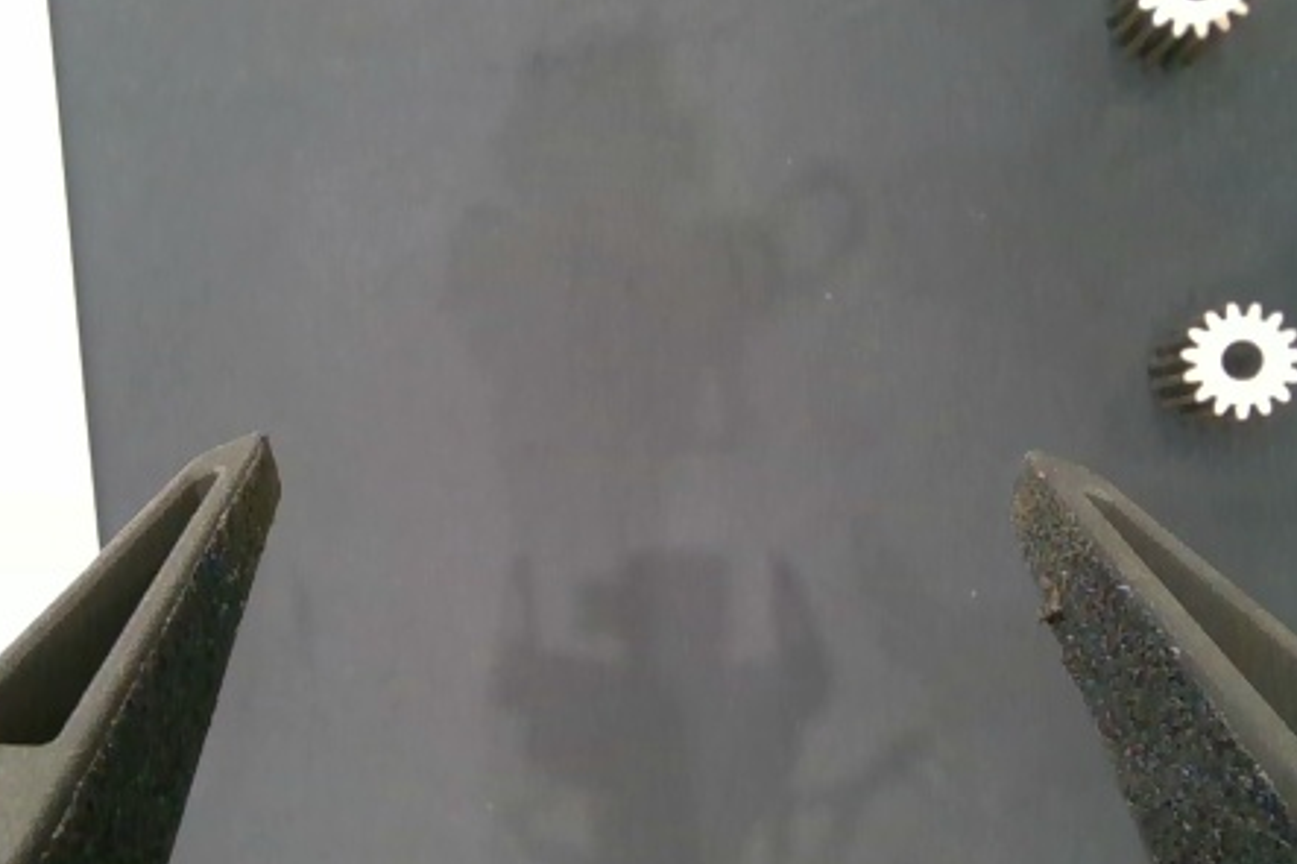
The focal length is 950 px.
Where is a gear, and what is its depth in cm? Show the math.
Location: (1225, 370)
Opposite edges: (1228, 306), (1228, 417)
Size in the image = 417 − 306 = 111 px
Actual size ≈ 4.1 cm
Distance from the camera = focal length × actual size ÷ size in the image = 950 × 4.1 ÷ 111 = 35.1 cm
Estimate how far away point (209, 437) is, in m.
0.408
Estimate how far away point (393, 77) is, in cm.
40.1
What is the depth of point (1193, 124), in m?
0.368
